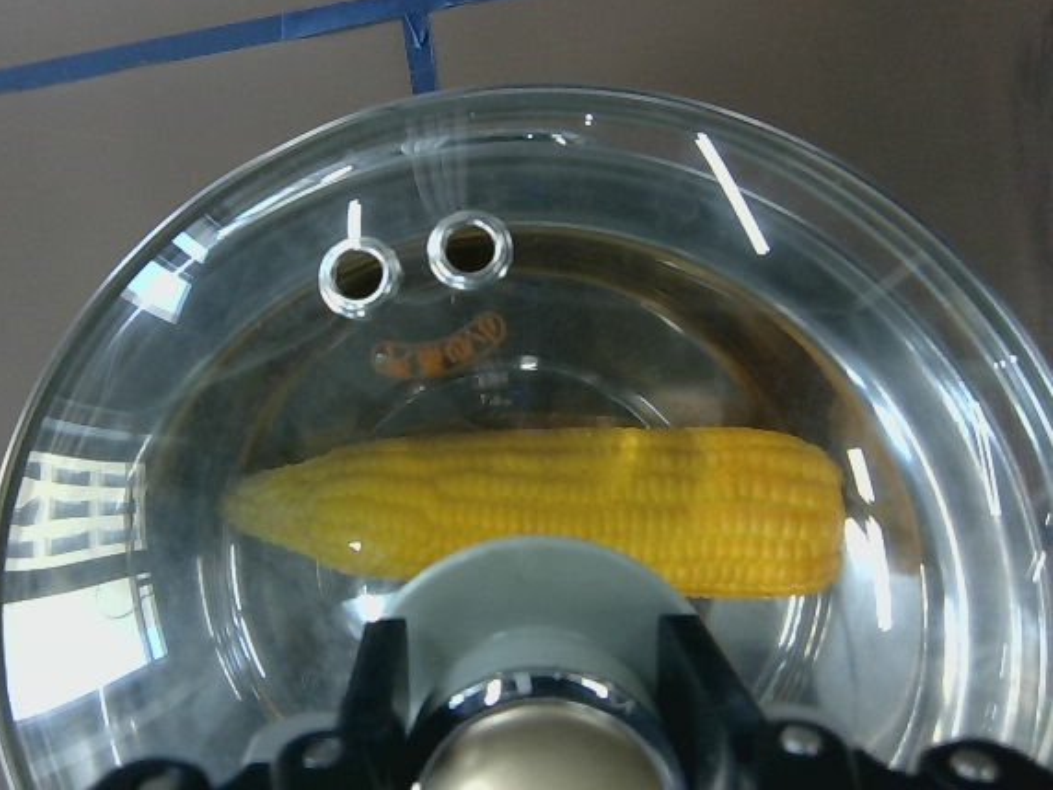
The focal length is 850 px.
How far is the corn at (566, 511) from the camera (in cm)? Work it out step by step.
True size ≈ 17.2 cm
Edge pixels: (221, 511), (842, 511)
Size in the image = 842 − 221 = 621 px
Depth = focal length × true size / size in the image = 850 × 17.2 / 621 = 23.5 cm
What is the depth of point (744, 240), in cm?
20.6
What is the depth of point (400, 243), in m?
0.217
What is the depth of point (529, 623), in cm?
15.1
